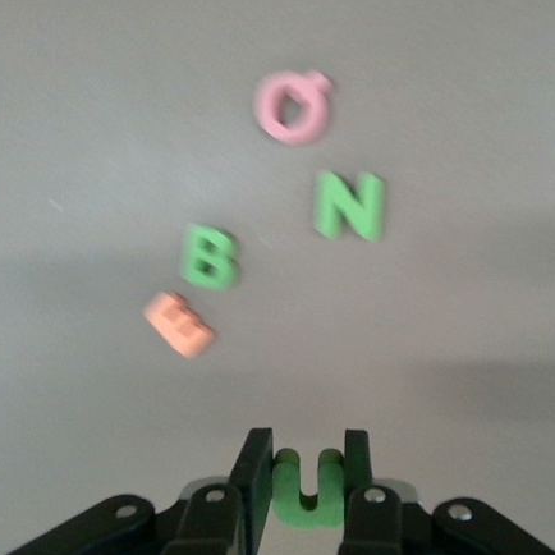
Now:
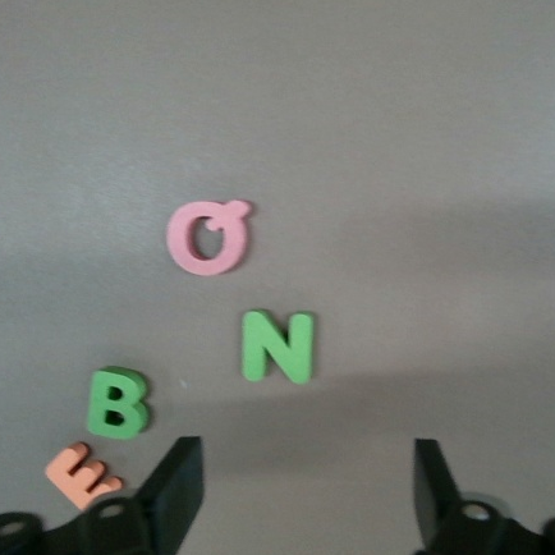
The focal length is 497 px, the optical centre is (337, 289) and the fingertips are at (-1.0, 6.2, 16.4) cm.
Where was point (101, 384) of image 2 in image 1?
[196, 235]
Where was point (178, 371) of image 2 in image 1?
[262, 228]
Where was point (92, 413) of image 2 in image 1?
[187, 261]
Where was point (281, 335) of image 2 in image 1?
[355, 198]
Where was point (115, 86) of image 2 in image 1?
out of view
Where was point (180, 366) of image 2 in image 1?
[265, 223]
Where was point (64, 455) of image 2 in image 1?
[162, 299]
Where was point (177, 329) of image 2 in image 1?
[262, 191]
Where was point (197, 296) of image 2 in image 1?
[280, 160]
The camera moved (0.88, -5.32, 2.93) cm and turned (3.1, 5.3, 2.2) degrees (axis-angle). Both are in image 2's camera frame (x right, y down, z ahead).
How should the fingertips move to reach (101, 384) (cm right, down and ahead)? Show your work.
Match in image 1: (196, 235)
Lens distortion: small
Without the rotation = (196, 235) rotated by (-3.1, -5.3, -2.2) degrees = (144, 267)
Disparity in y = 267 - 384 = -117 px
Pixels from centre = 267 - 289 = -22 px
Depth = (focal length * move down - pixels from centre * move ahead) / disparity = (497 * (-5.32) - (-22) * 2.93) / (-117) = (-2644.04 - (-64.46)) / (-117) = -2579.58 / (-117) = 22.0 cm
Right of the camera = (x - centre x) * depth / focal length = (101 - 337) * 22.0 / 497 = -10.4 cm
Down from the camera = (y - centre y) * depth / focal length = (384 - 289) * 22.0 / 497 = 4.2 cm
Offset = (right, down, depth) - fingertips = (-10.4, 4.2, 22.0) - (-1.0, 6.2, 16.4) = (-9.4, -2.0, 5.6) cm
Between the fingers? no
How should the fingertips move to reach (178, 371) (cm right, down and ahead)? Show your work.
Match in image 1: (262, 228)
Lens distortion: small
Without the rotation = (262, 228) rotated by (-3.1, -5.3, -2.2) degrees = (213, 258)
Disparity in y = 258 - 371 = -113 px
Pixels from centre = 258 - 289 = -31 px
Depth = (focal length * move down - pixels from centre * move ahead) / disparity = (497 * (-5.32) - (-31) * 2.93) / (-113) = (-2644.04 - (-90.83)) / (-113) = -2553.21 / (-113) = 22.6 cm
Right of the camera = (x - centre x) * depth / focal length = (178 - 337) * 22.6 / 497 = -7.2 cm
Down from the camera = (y - centre y) * depth / focal length = (371 - 289) * 22.6 / 497 = 3.7 cm
Offset = (right, down, depth) - fingertips = (-7.2, 3.7, 22.6) - (-1.0, 6.2, 16.4) = (-6.2, -2.5, 6.2) cm
Between the fingers? no
